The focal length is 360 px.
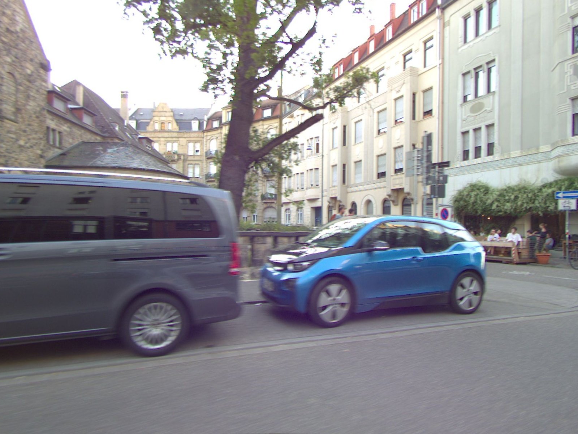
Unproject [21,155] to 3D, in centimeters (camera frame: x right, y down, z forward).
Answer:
(-1559, -346, 2024)

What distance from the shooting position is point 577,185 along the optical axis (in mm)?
16076

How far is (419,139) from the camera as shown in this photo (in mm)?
8459

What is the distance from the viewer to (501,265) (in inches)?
520

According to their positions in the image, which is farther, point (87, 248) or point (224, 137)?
point (224, 137)

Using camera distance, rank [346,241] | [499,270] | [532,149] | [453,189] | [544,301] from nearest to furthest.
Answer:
[346,241] → [544,301] → [499,270] → [532,149] → [453,189]

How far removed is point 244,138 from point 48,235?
401 inches

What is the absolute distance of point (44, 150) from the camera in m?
25.5

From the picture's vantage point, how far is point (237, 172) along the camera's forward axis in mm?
12771

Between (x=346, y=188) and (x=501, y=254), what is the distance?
771 inches

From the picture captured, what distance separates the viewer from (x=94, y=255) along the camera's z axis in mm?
3503

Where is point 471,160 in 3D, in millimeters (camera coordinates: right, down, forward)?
(11208, -3369, 22342)

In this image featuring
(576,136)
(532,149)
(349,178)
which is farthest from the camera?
(349,178)

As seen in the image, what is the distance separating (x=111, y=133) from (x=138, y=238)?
33.8 metres

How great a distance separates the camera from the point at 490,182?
21.1 metres

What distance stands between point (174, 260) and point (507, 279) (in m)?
8.76

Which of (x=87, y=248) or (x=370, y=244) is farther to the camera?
(x=370, y=244)

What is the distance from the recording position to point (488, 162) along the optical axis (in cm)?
2128

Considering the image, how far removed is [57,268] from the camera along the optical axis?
335cm

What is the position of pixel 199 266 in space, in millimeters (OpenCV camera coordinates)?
(-991, 523, 3873)

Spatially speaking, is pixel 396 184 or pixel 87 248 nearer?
pixel 87 248

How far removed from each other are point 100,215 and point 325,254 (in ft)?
9.56

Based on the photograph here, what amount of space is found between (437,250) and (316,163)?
35.2 metres
